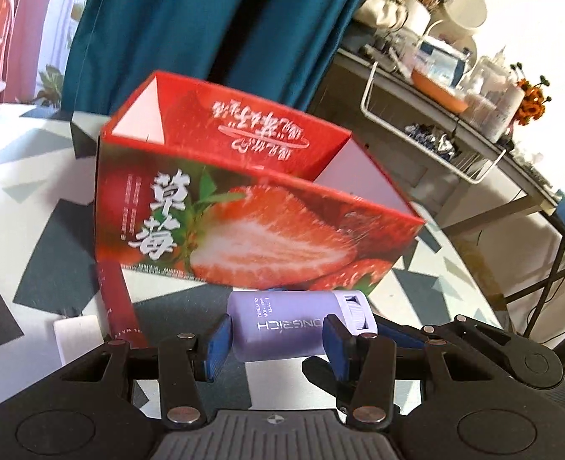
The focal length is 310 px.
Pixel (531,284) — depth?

About 122.5cm

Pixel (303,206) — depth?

About 25.4cm

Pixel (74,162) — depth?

About 34.8cm

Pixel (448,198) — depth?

About 118.7cm

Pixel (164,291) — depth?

About 26.5cm

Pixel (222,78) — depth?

About 50.6cm

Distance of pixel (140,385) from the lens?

About 19.1cm

